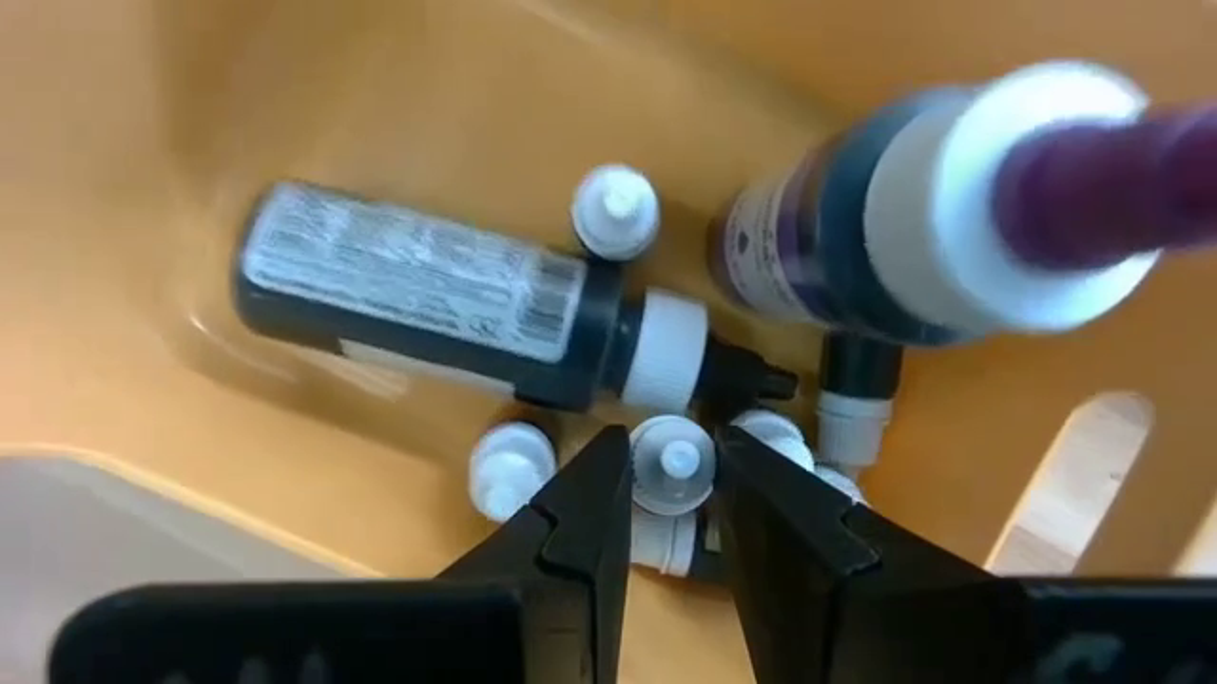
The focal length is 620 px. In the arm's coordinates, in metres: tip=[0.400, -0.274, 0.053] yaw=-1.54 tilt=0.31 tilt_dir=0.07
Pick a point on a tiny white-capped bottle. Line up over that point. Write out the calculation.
Tiny white-capped bottle: pixel (670, 456)
Where the gripper would land: (678, 448)
Gap right in the image ~ -0.002 m
Gap up in the image ~ 0.000 m
Image right, in the arm's axes = (cos(yaw), sin(yaw)) = (cos(-1.54), sin(-1.54)) = (0.031, -1.000)
Image up, in the arm's axes = (-sin(yaw), cos(yaw)) = (1.000, 0.031)
Move = gap right * image right + gap up * image up = -0.002 * (0.031, -1.000) + 0.000 * (1.000, 0.031) = (0.000, 0.002) m
Goal = tip + move = (0.400, -0.274) + (0.000, 0.002) = (0.400, -0.272) m
Distance to move = sqrt(0.000**2 + 0.002**2) = 0.002 m
Lined up already (within 0.02 m)? 0.002 < 0.02, so yes
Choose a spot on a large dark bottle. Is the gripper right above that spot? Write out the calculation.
Large dark bottle: pixel (438, 295)
Where the gripper would land: (678, 448)
Gap right in the image ~ -0.046 m
Gap up in the image ~ 0.027 m
Image right, in the arm's axes = (cos(yaw), sin(yaw)) = (cos(-1.54), sin(-1.54)) = (0.031, -1.000)
Image up, in the arm's axes = (-sin(yaw), cos(yaw)) = (1.000, 0.031)
Move = gap right * image right + gap up * image up = -0.046 * (0.031, -1.000) + 0.027 * (1.000, 0.031) = (0.026, 0.047) m
Goal = tip + move = (0.400, -0.274) + (0.026, 0.047) = (0.426, -0.227) m
Distance to move = sqrt(0.026**2 + 0.047**2) = 0.054 m
Lined up (within 0.02 m)? 0.054 >= 0.02, so no
